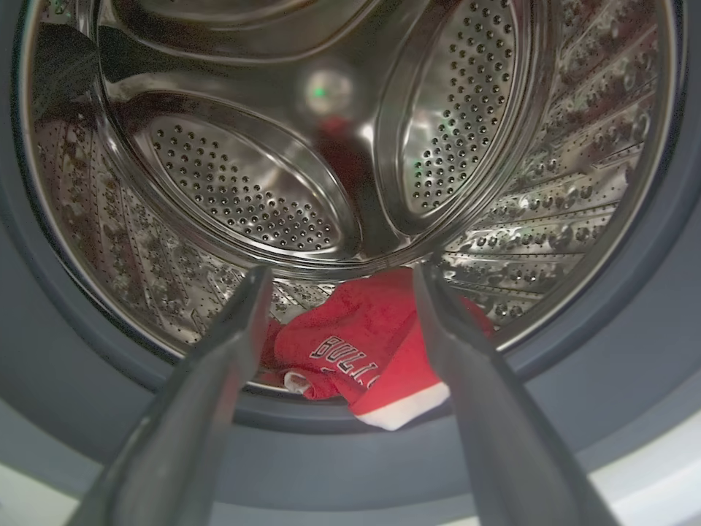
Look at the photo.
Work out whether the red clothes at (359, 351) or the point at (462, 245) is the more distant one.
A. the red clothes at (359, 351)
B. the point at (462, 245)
B
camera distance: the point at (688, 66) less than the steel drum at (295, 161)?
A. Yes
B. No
A
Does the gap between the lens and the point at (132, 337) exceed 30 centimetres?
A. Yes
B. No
B
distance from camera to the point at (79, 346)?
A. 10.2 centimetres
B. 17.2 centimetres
B
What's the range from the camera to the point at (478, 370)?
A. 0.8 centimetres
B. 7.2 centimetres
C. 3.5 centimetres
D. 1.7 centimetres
B
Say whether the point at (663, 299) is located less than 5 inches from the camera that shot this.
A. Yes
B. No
B
